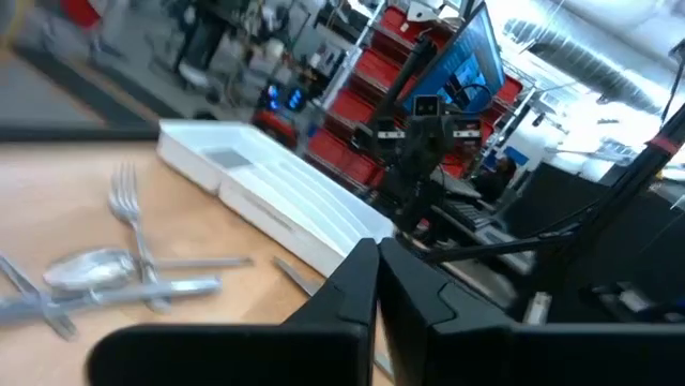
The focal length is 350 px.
Input: What three-part shift, in the hand's frame, reaches the spoon at (99, 268)?
Output: 0.214 m to the left, 0.097 m down and 0.149 m forward.
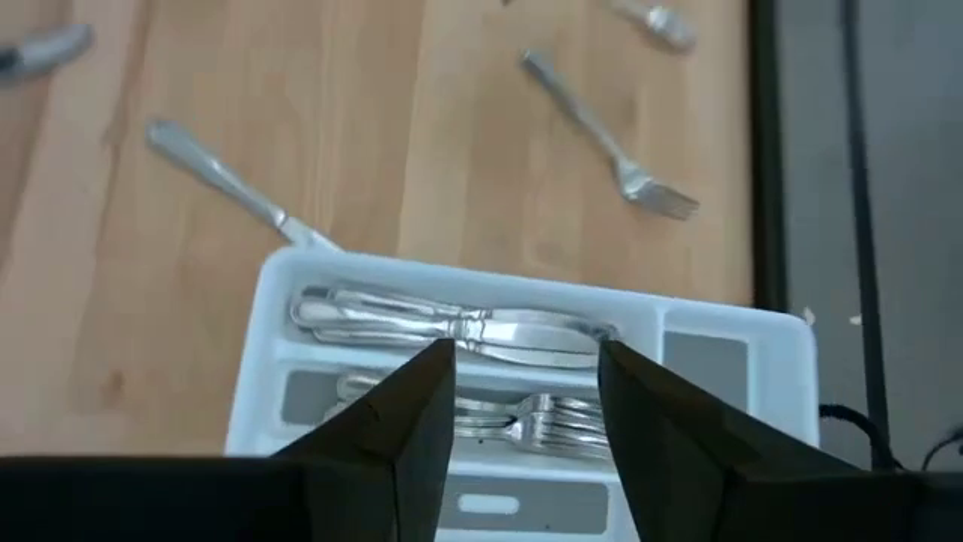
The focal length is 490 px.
Input: What three-part shift, in the hand's frame, reaches the silverware handle at (536, 65)?
Output: 0.033 m to the right, 0.075 m up and 0.338 m forward.
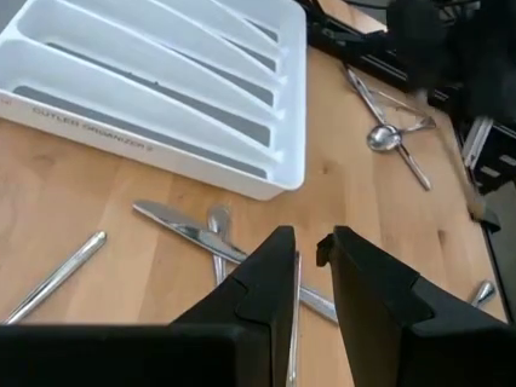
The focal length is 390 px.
Input: What three-part shift, in the hand's frame, reaches the white tray at (130, 50)?
Output: 0.156 m to the left, 0.039 m up and 0.290 m forward.
